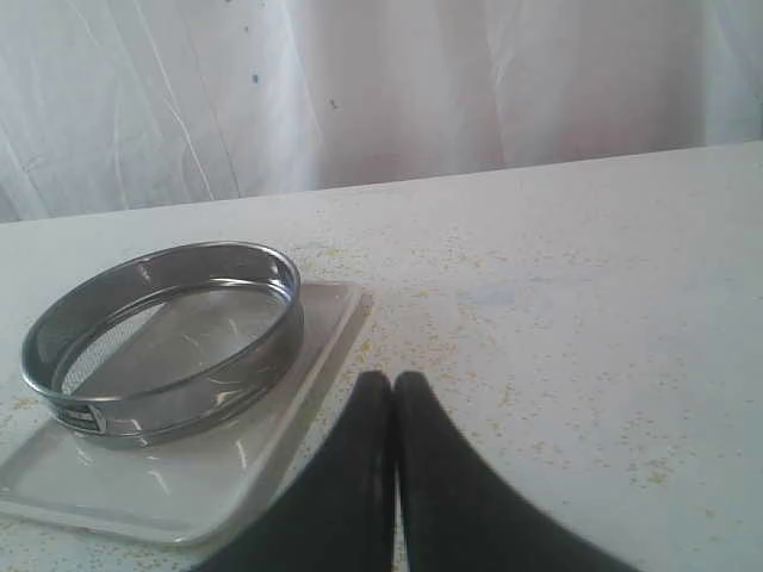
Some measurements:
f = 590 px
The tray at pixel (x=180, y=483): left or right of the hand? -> left
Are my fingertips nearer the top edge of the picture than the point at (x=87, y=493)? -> yes
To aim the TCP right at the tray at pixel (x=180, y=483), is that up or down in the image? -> down
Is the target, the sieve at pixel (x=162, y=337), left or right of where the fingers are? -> left
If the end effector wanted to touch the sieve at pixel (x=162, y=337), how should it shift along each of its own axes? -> left 7.2 inches, down 6.4 inches and forward 13.8 inches
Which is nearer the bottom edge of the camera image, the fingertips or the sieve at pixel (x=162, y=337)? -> the fingertips
